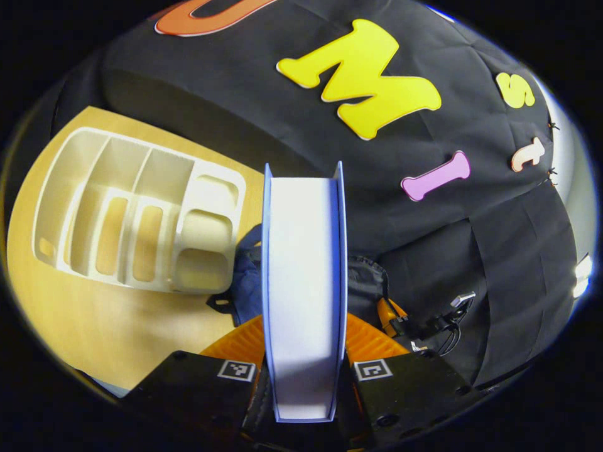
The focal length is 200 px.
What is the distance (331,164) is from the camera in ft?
1.90

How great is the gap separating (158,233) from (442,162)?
82.6cm

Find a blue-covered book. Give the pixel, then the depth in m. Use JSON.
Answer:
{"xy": [304, 276], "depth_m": 0.100}

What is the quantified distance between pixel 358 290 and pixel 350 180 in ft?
1.34

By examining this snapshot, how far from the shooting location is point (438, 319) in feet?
0.82

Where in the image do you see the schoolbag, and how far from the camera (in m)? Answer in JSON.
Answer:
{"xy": [247, 282], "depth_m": 0.436}

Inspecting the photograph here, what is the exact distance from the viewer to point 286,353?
8.9 centimetres

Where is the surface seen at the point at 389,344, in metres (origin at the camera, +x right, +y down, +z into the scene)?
(0.049, 0.075, 0.085)

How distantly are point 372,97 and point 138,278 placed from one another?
661mm

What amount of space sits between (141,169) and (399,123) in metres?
0.58

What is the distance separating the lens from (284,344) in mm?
91

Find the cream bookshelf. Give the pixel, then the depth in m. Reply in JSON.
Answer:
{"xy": [135, 213], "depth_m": 0.307}

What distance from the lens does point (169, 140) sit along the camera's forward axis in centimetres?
41.4

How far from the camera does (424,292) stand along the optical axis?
2.709ft

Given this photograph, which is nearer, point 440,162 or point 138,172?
point 138,172

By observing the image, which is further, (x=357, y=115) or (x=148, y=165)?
(x=357, y=115)

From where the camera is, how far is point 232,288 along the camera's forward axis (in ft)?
1.32

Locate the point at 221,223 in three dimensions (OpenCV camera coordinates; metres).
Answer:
(-0.131, -0.004, 0.310)

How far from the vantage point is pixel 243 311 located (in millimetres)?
401

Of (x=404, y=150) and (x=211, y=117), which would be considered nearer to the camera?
(x=211, y=117)
